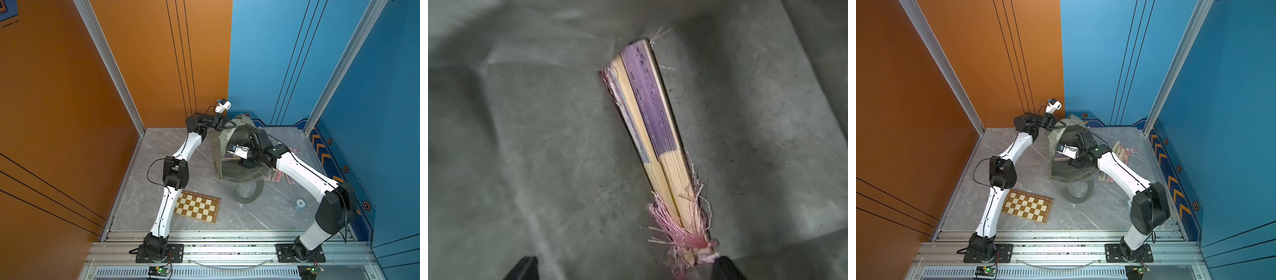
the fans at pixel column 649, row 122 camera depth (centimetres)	26.5
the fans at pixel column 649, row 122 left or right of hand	right
